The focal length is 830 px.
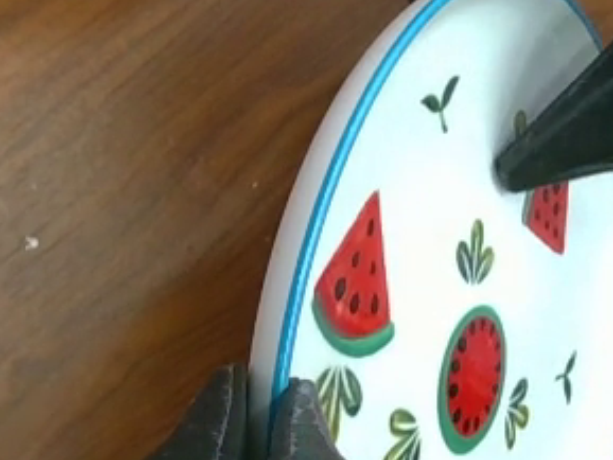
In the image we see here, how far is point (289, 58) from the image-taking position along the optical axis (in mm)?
359

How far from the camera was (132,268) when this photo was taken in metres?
0.312

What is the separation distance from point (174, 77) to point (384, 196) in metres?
0.175

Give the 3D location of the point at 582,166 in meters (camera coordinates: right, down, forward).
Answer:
(0.075, -0.017, 0.224)

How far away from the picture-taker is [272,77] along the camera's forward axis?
0.353m

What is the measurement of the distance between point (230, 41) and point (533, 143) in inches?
6.69

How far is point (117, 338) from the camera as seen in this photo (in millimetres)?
304

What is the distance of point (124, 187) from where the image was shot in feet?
1.038

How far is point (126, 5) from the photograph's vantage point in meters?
0.331

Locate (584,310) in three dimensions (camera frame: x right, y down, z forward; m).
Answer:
(0.094, 0.027, 0.279)

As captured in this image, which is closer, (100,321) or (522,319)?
(522,319)

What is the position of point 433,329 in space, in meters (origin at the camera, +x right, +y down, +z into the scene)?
(0.032, 0.025, 0.206)

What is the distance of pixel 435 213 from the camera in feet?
0.665

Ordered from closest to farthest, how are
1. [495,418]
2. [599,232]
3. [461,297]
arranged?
[461,297]
[495,418]
[599,232]

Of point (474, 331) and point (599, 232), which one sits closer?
point (474, 331)

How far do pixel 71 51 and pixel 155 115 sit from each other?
39 millimetres

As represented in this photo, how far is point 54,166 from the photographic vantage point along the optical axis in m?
0.306

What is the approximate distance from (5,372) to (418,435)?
0.156 meters

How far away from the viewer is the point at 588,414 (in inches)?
10.90

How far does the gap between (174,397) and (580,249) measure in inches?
6.12

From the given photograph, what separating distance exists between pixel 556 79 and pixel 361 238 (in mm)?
100

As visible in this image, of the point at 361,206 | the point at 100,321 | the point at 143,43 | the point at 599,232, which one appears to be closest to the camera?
the point at 361,206

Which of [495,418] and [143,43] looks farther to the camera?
[143,43]
